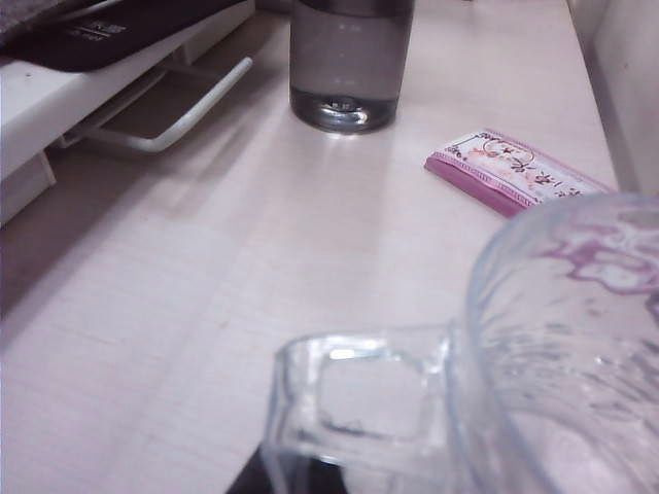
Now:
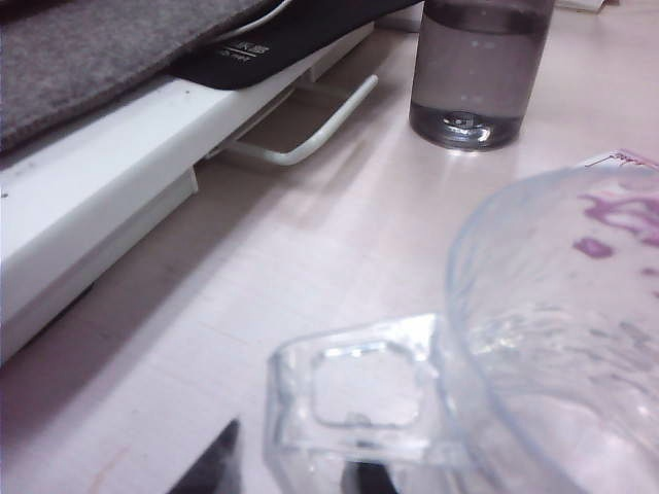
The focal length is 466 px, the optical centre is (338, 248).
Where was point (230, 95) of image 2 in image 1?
[78, 77]
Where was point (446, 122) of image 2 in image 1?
[325, 106]
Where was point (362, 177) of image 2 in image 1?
[241, 163]
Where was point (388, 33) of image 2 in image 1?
[270, 14]
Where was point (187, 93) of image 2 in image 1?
[28, 75]
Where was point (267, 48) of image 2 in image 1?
[123, 28]
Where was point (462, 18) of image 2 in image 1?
[331, 0]
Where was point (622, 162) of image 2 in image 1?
[486, 140]
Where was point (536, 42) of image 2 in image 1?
[403, 25]
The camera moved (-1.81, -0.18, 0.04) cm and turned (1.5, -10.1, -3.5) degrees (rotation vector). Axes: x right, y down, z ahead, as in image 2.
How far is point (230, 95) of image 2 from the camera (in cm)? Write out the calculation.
In image 1: (78, 77)
Lens distortion: small
Corrected for the turn = (78, 77) rotated by (-1.5, 10.1, 3.5) degrees = (188, 91)
Parallax in x = 188 - 230 = -42 px
Pixels from centre = 188 - 338 = -150 px
Depth = (focal length * move right - pixels from centre * move ahead) / parallax = (466 * (-1.81) - (-150) * 0.04) / (-42) = (-843.46 - (-6)) / (-42) = -837.46 / (-42) = 19.9 cm
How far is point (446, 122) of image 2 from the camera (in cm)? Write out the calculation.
In image 1: (325, 106)
Lens distortion: small
Corrected for the turn = (325, 106) rotated by (-1.5, 10.1, 3.5) degrees = (416, 120)
Parallax in x = 416 - 446 = -30 px
Pixels from centre = 416 - 338 = 78 px
Depth = (focal length * move right - pixels from centre * move ahead) / parallax = (466 * (-1.81) - 78 * 0.04) / (-30) = (-843.46 - 3.12) / (-30) = -846.58 / (-30) = 28.2 cm
